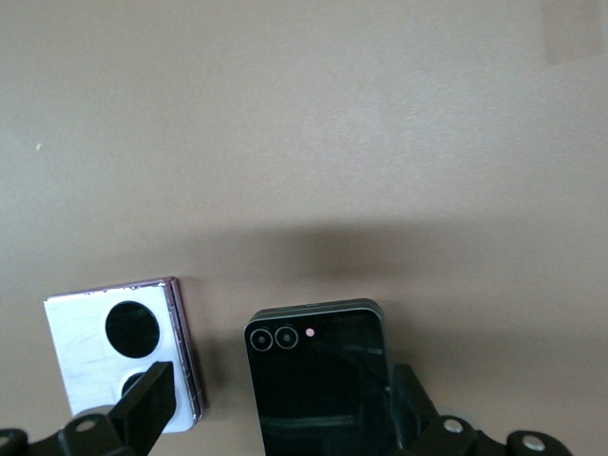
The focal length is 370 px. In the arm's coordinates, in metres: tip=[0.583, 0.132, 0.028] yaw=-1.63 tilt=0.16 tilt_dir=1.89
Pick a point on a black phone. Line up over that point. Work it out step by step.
Black phone: at (317, 355)
Spot straight below the gripper: (293, 347)
Offset right in the image ≈ 0.012 m
Offset up in the image ≈ -0.003 m
Image right, in the arm's axes = (cos(yaw), sin(yaw)) = (cos(-1.63), sin(-1.63)) = (-0.059, -0.998)
Image up, in the arm's axes = (-sin(yaw), cos(yaw)) = (0.998, -0.059)
Move = offset right × image right + offset up × image up = 0.012 × (-0.059, -0.998) + (-0.003) × (0.998, -0.059) = (-0.004, -0.012) m
Target = tip + move = (0.583, 0.132) + (-0.004, -0.012) = (0.579, 0.120) m
Length of the move = √((-0.004)² + (-0.012)²) = 0.013 m
Already lined up (within 0.02 m)? 0.013 < 0.02, so yes
